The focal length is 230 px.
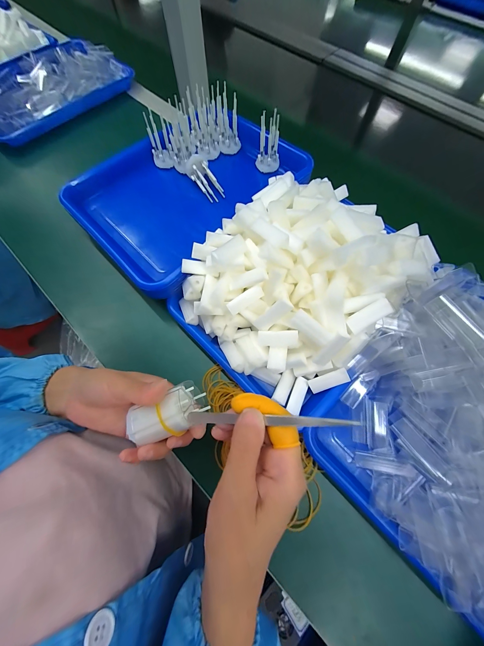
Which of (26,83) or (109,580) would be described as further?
(26,83)

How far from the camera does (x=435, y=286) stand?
0.265m

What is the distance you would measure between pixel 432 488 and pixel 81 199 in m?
0.588

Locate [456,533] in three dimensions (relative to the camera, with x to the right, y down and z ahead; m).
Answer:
(0.200, 0.196, 0.219)

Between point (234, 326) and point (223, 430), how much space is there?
0.461ft

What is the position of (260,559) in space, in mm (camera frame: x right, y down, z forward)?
(12, 146, 145)

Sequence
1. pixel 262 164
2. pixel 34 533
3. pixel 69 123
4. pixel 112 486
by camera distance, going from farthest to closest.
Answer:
1. pixel 69 123
2. pixel 262 164
3. pixel 112 486
4. pixel 34 533

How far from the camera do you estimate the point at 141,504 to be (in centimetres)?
25.3

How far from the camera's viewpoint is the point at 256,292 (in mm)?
275

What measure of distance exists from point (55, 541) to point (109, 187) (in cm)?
45.3

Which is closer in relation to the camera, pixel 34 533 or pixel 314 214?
pixel 34 533

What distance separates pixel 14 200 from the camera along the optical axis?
1.677 feet

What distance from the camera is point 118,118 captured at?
52.3cm

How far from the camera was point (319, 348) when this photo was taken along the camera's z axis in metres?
0.261

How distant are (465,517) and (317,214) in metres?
0.333

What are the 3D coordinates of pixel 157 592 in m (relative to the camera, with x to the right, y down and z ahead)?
(-0.077, 0.243, 0.212)

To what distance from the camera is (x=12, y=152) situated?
1.599 feet

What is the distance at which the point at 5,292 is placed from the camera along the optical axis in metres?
0.737

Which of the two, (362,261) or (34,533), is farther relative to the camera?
(362,261)

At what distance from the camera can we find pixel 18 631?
13.4 cm

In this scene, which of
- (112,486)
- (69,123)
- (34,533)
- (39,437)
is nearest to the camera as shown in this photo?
(34,533)

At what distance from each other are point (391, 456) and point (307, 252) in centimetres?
24.6

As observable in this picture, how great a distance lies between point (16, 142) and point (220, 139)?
0.432 m
